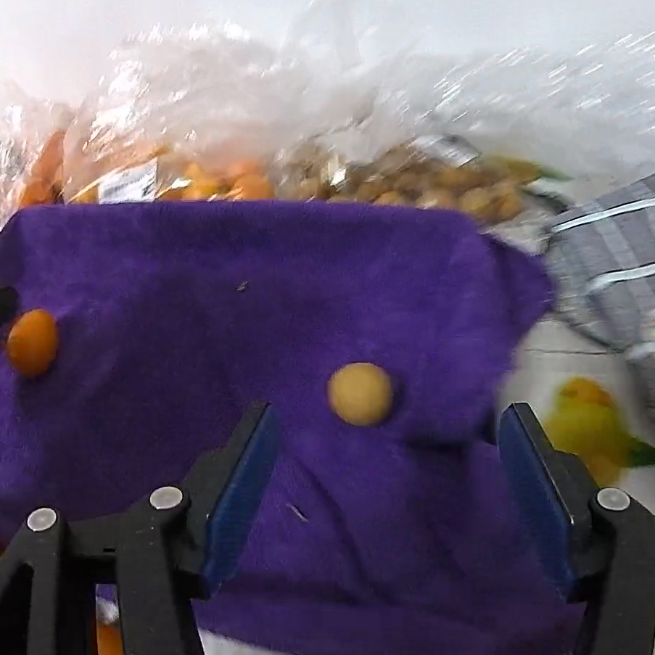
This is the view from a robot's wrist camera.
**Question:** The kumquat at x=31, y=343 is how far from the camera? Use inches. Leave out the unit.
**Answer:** 7.2

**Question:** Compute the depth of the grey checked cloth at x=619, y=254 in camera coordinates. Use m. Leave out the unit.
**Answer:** 0.223

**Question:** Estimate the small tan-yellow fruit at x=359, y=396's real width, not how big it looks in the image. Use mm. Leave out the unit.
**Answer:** 28

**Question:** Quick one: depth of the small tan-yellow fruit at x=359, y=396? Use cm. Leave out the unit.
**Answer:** 18.0

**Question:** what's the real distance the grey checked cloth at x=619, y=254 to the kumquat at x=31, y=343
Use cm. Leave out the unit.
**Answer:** 32.6

